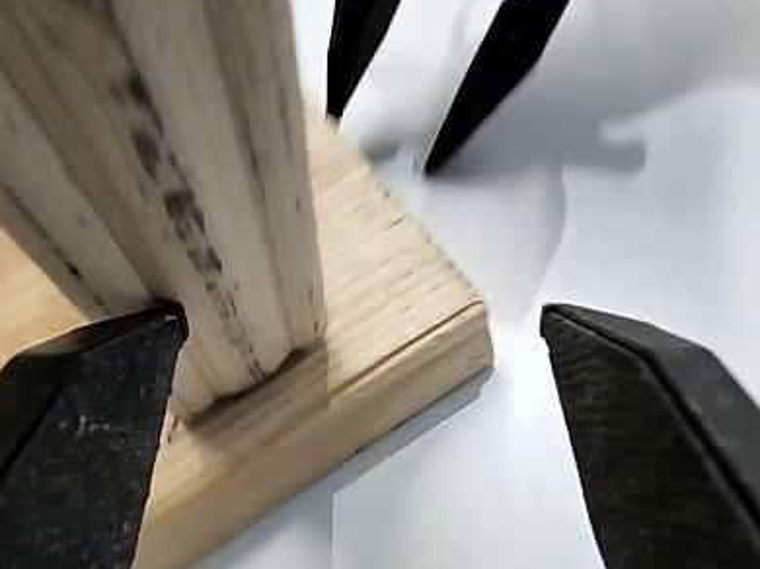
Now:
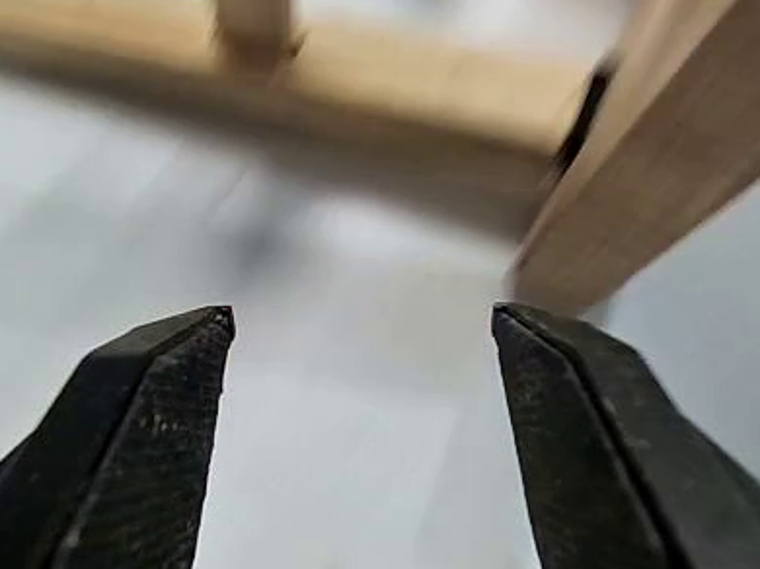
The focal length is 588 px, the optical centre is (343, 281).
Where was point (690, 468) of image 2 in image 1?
on the gripper
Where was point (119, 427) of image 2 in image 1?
on the gripper
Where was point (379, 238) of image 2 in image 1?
out of view
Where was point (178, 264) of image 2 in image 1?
out of view
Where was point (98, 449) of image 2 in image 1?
on the gripper
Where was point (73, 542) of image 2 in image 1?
on the gripper
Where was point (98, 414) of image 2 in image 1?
on the gripper
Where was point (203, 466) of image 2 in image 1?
on the gripper
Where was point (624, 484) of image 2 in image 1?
on the gripper
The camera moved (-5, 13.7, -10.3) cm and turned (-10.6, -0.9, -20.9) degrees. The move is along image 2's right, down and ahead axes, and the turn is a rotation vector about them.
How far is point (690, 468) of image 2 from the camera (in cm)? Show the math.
Same point in image 1: it moves with the camera, so can't triangulate
Estimated depth ≈ 5.8 cm
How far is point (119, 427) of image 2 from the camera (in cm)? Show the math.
Same point in image 1: it moves with the camera, so can't triangulate
Estimated depth ≈ 6.3 cm
